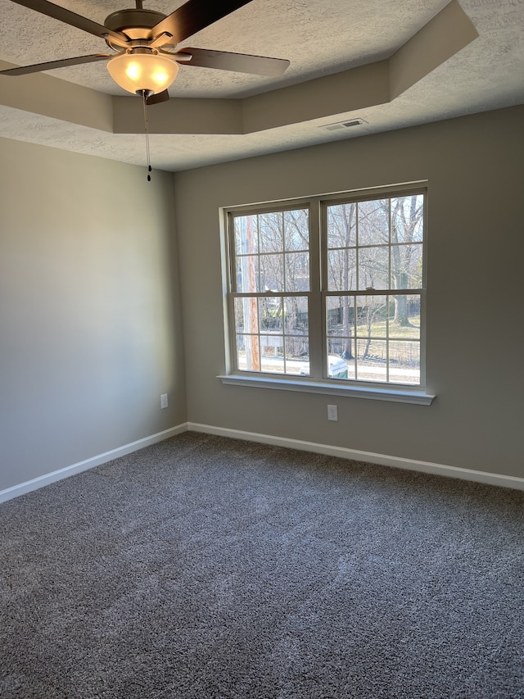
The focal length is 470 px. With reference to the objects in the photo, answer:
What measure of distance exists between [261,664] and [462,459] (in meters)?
2.09

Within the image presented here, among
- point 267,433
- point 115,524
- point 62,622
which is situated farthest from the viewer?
point 267,433

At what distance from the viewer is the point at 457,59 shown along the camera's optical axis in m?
2.19

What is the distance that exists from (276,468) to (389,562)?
134cm

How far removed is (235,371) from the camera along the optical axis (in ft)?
14.4

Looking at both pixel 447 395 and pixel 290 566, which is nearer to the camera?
pixel 290 566

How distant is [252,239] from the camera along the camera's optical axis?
13.6 feet

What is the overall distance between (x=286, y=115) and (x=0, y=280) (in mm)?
2161

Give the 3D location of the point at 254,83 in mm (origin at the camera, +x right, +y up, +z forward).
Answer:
(-48, 1658, 2957)

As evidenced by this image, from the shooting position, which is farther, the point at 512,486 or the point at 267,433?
the point at 267,433

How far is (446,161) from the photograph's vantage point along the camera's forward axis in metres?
3.13

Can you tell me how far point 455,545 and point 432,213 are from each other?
82.1 inches

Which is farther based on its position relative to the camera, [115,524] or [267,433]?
[267,433]

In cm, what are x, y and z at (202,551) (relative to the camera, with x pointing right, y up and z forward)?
(-32, -108, 255)

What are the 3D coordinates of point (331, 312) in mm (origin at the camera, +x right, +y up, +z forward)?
(555, 296, 3809)

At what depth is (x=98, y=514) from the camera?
3008mm

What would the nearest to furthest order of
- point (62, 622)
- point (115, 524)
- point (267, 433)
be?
point (62, 622) → point (115, 524) → point (267, 433)

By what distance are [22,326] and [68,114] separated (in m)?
1.40

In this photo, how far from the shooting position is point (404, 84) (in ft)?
8.37

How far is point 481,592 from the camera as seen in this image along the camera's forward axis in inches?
84.5

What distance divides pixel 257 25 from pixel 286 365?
2517 mm

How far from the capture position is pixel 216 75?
2.80m

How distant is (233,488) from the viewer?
3.28m
